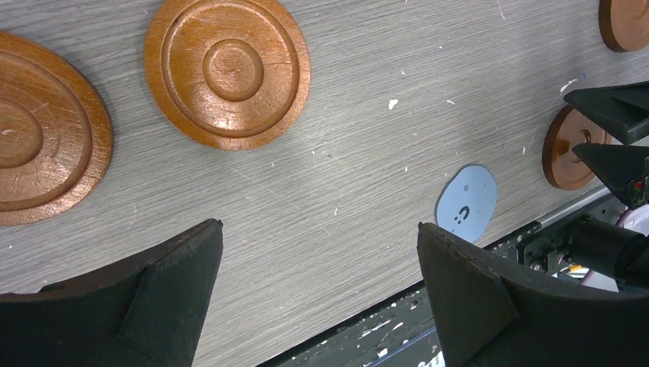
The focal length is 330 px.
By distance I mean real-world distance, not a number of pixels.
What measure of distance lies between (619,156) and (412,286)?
10.27 inches

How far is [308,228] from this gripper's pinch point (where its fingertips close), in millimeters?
138

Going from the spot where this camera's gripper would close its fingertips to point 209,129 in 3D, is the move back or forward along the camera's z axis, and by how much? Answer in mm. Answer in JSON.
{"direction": "forward", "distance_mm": 75}

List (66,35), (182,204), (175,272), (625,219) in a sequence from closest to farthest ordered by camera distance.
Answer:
(175,272), (66,35), (182,204), (625,219)

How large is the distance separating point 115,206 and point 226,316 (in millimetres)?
124

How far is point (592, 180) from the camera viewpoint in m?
0.434

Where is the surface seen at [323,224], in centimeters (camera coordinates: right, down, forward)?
(-0.1, 3.4, 29.0)

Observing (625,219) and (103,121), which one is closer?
(103,121)

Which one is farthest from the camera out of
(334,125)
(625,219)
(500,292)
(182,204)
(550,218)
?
(625,219)

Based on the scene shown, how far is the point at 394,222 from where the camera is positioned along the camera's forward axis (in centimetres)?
32.0

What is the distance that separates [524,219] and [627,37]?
234 millimetres

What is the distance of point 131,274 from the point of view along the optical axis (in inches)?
3.23

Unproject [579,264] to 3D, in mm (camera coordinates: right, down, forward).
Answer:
(329, 101, 421)

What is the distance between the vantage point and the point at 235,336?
283mm

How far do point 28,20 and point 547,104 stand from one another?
45.0 centimetres

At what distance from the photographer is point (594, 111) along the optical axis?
29.0cm

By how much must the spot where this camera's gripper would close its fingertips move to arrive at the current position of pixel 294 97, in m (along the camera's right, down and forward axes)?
(-0.020, -0.082, 0.093)

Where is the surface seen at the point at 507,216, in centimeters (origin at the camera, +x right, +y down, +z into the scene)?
(21.4, 3.6, 38.4)

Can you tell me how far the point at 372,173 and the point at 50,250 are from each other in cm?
24.3

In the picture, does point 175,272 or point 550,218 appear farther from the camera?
point 550,218

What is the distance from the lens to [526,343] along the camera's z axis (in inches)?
2.73

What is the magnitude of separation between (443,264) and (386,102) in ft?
0.645

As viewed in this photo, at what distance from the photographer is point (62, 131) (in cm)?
19.4

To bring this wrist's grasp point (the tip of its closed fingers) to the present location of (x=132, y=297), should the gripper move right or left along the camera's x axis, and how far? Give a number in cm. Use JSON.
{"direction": "left", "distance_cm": 4.4}

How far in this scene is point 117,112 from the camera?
210 mm

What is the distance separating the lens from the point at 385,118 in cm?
28.8

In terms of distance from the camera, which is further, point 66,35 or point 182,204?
point 182,204
